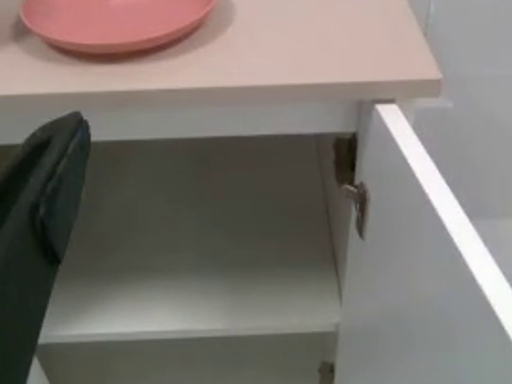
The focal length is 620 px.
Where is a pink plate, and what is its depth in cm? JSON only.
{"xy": [121, 4], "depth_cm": 57.1}
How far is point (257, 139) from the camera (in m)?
0.956
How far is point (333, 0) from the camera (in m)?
0.568
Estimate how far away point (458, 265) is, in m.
0.379
